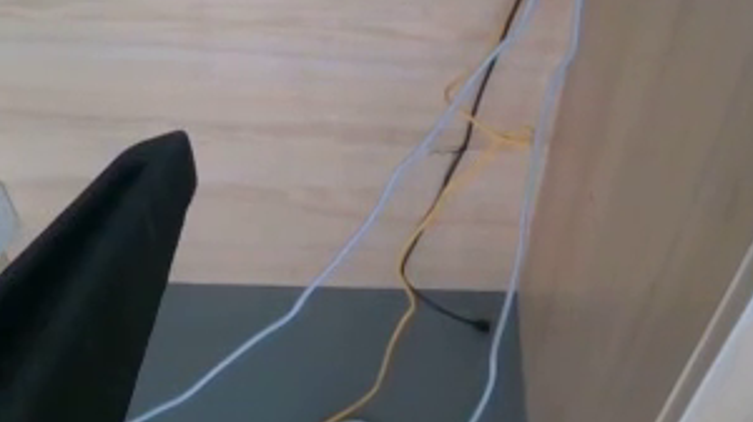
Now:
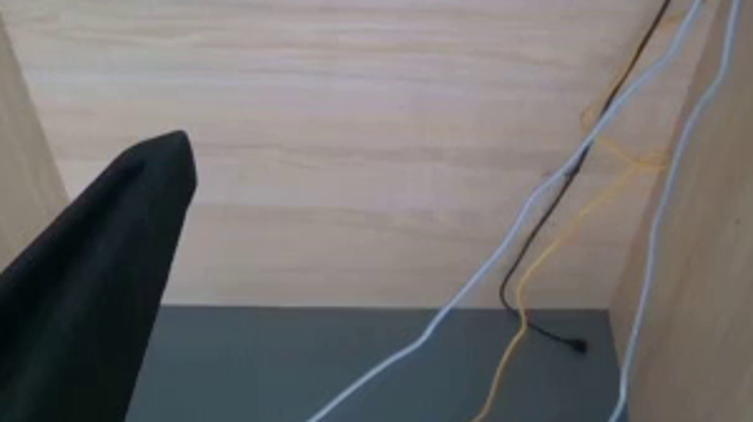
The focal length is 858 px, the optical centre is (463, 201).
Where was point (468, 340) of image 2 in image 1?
[359, 317]
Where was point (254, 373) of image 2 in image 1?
[154, 346]
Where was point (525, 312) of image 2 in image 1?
[430, 293]
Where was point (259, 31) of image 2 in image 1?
[129, 3]
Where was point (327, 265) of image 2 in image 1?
[228, 241]
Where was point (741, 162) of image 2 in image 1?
[594, 136]
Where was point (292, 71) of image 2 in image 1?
[167, 44]
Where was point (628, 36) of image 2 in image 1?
[497, 12]
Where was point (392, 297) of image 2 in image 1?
[297, 275]
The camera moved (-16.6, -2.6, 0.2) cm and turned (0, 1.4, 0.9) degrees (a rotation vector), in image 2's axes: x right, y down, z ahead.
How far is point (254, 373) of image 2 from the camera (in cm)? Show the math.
Same point in image 1: (154, 346)
Lens distortion: small
Without the rotation = (154, 346) rotated by (0, -1.4, -0.9) degrees = (132, 352)
Shift in x = 132 - 254 = -122 px
Pixels from centre = 132 - 463 = -331 px
Depth = (focal length * move right - pixels from centre * move ahead) / shift = (858 * (-16.6) - (-331) * 0.2) / (-122) = (-14242.8 - (-66.2)) / (-122) = -14176.6 / (-122) = 116.2 cm
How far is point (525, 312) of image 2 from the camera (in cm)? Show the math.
Same point in image 1: (430, 293)
Lens distortion: small
Without the rotation = (430, 293) rotated by (0, -1.4, -0.9) degrees = (410, 294)
Shift in x = 410 - 525 = -115 px
Pixels from centre = 410 - 463 = -53 px
Depth = (focal length * move right - pixels from centre * move ahead) / shift = (858 * (-16.6) - (-53) * 0.2) / (-115) = (-14242.8 - (-10.6)) / (-115) = -14232.2 / (-115) = 123.8 cm
